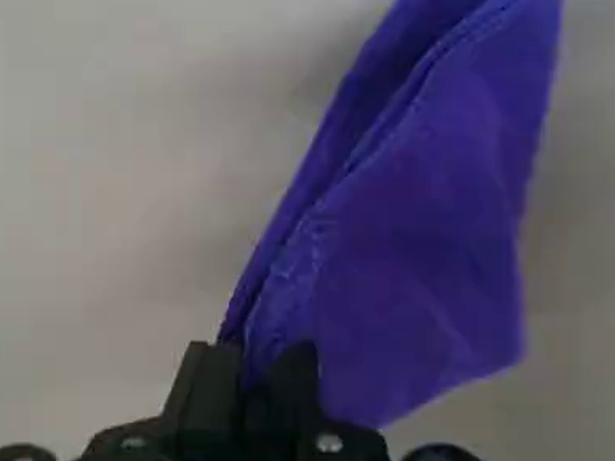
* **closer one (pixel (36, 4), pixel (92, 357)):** Pixel (36, 4)
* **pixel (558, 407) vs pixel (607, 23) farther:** Pixel (558, 407)
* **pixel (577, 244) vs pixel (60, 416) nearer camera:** Pixel (577, 244)
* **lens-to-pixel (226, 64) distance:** 10.5 inches
